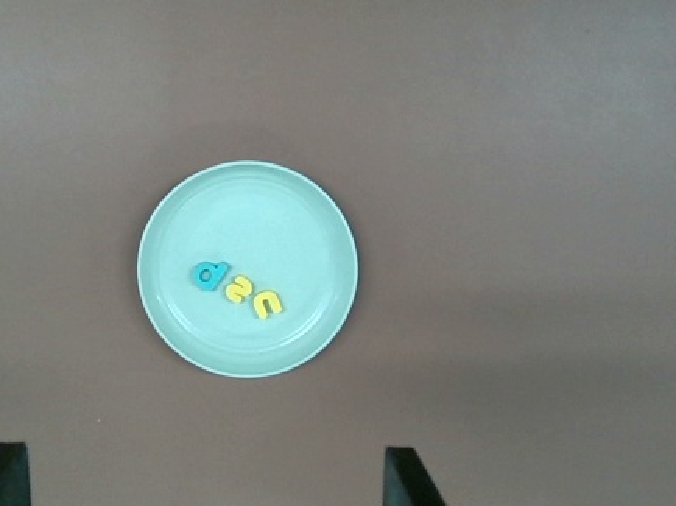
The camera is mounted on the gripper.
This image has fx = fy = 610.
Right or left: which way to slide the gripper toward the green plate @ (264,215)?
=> Right.
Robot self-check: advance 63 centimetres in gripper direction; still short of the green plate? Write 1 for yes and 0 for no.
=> 0
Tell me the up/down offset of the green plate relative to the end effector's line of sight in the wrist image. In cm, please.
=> I'd say 3.7 centimetres up.
